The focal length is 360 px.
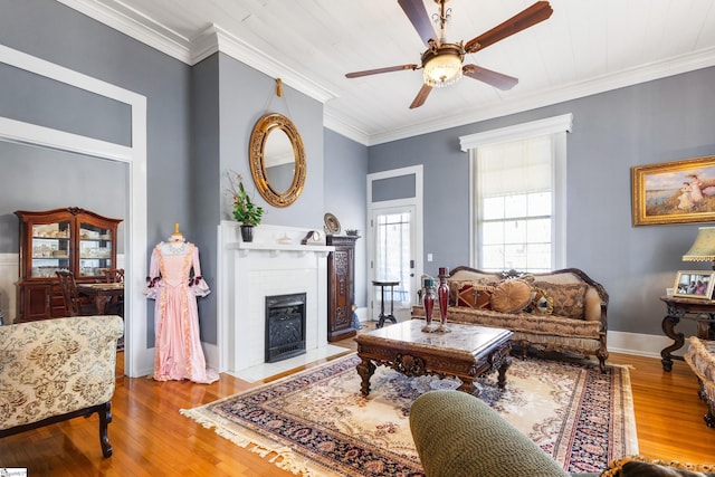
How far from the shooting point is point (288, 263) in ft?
13.4

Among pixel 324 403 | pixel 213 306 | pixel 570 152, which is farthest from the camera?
pixel 570 152

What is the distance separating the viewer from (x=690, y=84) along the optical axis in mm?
3850

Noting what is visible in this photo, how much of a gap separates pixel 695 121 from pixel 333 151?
4.45 metres

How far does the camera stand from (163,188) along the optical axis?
357cm

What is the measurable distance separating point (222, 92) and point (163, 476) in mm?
3221

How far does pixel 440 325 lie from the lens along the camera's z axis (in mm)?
2957

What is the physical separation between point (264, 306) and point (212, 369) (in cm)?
77

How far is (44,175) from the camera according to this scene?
213 inches

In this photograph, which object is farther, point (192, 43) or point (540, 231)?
point (540, 231)

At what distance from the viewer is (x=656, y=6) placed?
306cm

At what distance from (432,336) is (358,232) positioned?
3.40 meters

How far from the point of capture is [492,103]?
4977 millimetres

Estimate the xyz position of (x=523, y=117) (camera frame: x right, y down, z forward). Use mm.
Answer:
(2275, -1655, 4875)

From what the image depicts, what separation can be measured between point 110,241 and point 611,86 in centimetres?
740

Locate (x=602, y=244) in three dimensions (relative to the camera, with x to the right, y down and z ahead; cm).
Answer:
(294, 7, 427)

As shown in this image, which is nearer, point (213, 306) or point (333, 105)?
point (213, 306)

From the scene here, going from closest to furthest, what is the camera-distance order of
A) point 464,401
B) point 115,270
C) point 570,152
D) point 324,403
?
point 464,401, point 324,403, point 570,152, point 115,270

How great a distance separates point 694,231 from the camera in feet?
12.4

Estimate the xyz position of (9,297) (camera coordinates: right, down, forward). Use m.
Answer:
(-4.97, 0.85, 5.07)

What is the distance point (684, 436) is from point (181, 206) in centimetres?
445

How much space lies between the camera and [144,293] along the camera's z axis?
11.1 feet

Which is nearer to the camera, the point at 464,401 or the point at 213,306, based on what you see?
the point at 464,401
